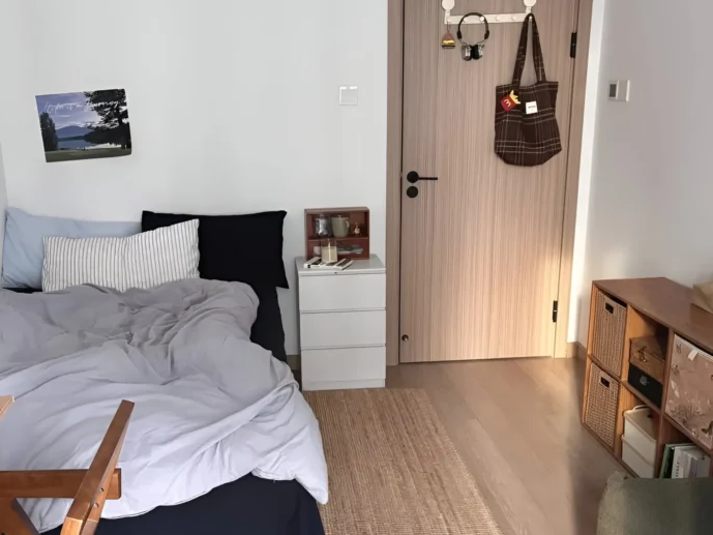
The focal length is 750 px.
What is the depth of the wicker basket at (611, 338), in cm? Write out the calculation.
Edge pixels: (595, 288), (620, 376)
Physical size ≈ 35.3 cm
Size in the image = √((620 − 595)² + (376 − 288)²) = 91 px
Distance = focal length × physical size / size in the image = 750 × 35.3 / 91 = 290.9 cm
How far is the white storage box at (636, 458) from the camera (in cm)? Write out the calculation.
Edge pixels: (621, 449), (653, 476)
Physical size ≈ 15.3 cm
Size in the image = √((653 − 621)² + (476 − 449)²) = 42 px
Distance = focal length × physical size / size in the image = 750 × 15.3 / 42 = 273.2 cm
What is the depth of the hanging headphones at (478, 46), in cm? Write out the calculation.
Edge pixels: (473, 11), (472, 60)
Physical size ≈ 23.2 cm
Size in the image = √((473 − 472)² + (60 − 11)²) = 49 px
Distance = focal length × physical size / size in the image = 750 × 23.2 / 49 = 355.1 cm
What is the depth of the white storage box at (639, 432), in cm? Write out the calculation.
Edge pixels: (648, 408), (646, 461)
Physical size ≈ 19.3 cm
Size in the image = √((648 − 646)² + (461 − 408)²) = 53 px
Distance = focal length × physical size / size in the image = 750 × 19.3 / 53 = 273.1 cm
